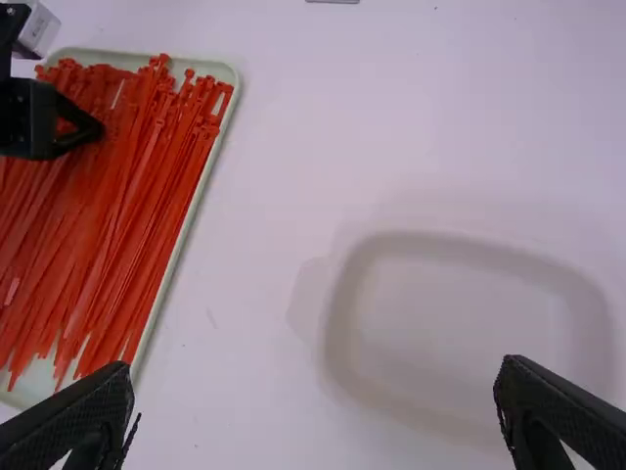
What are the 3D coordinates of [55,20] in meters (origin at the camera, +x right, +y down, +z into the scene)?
(-0.226, -0.191, 0.331)

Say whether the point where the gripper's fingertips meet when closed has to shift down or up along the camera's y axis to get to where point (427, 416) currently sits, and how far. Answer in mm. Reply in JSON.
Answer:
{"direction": "down", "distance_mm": 95}

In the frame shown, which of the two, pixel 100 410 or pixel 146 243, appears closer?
pixel 100 410

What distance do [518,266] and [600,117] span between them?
0.149 meters

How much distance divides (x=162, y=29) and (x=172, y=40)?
2.3cm

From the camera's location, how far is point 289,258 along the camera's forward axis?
33.7cm

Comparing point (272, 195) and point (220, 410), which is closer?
point (220, 410)

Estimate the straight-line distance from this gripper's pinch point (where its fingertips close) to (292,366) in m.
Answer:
0.227

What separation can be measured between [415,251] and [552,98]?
0.183 m

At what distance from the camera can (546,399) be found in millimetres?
75

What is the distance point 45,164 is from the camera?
0.411m

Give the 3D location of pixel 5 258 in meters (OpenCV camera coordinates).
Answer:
(-0.317, 0.020, 0.389)

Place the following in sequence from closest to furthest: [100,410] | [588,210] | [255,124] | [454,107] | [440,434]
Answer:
[100,410] < [440,434] < [588,210] < [454,107] < [255,124]

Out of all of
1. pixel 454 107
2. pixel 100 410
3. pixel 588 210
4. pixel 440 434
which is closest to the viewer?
pixel 100 410

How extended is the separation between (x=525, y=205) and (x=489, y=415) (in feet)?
0.542

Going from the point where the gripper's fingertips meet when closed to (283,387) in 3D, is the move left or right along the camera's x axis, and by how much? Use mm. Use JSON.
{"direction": "left", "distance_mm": 26}

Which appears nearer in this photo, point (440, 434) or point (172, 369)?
point (440, 434)

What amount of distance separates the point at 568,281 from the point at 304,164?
234mm

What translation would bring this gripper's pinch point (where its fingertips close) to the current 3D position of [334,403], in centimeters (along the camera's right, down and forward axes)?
(1.5, 9.3, 20.2)

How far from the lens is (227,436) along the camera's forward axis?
1.003 ft

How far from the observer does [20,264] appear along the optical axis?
385 mm

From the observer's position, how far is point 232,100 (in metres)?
0.387

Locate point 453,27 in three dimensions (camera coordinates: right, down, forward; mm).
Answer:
(136, -207, 372)

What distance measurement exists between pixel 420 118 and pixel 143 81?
300 mm

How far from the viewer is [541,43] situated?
0.348m

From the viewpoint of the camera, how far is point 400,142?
34.8 cm

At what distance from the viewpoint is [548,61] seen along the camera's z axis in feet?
1.123
